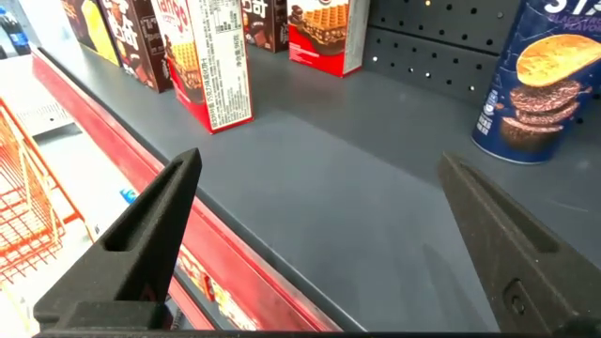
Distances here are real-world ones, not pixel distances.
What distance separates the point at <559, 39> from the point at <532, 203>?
The point at <559, 39> and the point at <532, 203> sit about 5.1 in from each other.
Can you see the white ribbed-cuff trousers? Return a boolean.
false
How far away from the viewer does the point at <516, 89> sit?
The photo places the point at <516, 89> at a depth of 10.5 in.
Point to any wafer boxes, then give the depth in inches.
<211, 65>, 11.0 in
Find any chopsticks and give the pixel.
I can't spot any chopsticks.
